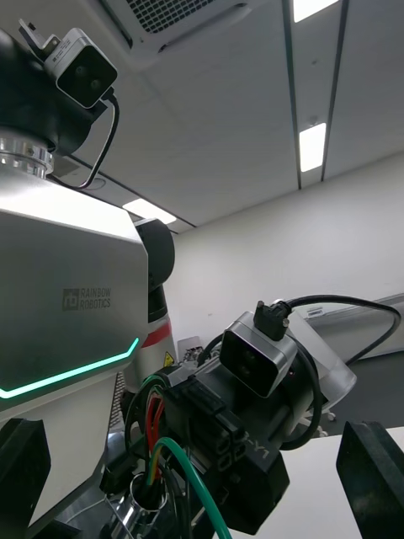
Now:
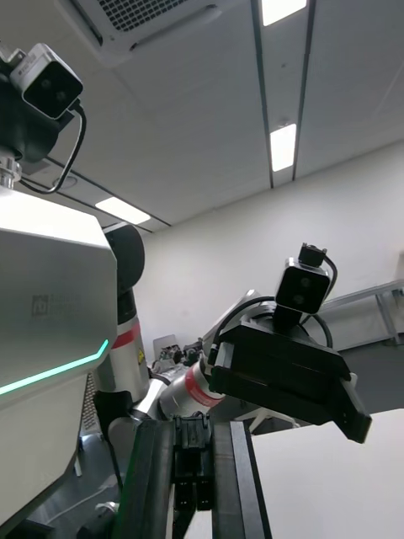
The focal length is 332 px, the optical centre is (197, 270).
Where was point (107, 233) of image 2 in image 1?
[138, 226]
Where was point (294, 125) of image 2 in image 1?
[324, 124]
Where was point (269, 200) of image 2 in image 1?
[297, 201]
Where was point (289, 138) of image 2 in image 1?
[318, 137]
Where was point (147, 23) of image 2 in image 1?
[176, 24]
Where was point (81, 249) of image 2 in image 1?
[113, 242]
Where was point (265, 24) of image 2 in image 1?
[296, 20]
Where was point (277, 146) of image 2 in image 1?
[305, 145]
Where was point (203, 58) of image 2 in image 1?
[231, 58]
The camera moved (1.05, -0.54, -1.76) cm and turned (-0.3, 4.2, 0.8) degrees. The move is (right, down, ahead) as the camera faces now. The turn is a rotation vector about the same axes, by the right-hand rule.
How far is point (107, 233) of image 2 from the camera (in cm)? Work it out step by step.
In image 1: (138, 226)
Lens distortion: small
Without the rotation = (138, 226) rotated by (0.3, -4.2, -0.8) degrees = (112, 225)
Shift in y = 225 - 233 = -8 px, too small to triangulate
Estimated depth: about 44.7 cm
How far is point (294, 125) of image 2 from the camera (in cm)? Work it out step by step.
In image 1: (324, 124)
Lens distortion: small
Without the rotation = (324, 124) rotated by (0.3, -4.2, -0.8) degrees = (295, 124)
Shift in x = 295 - 294 = 1 px, too small to triangulate
Estimated depth: about 396.9 cm
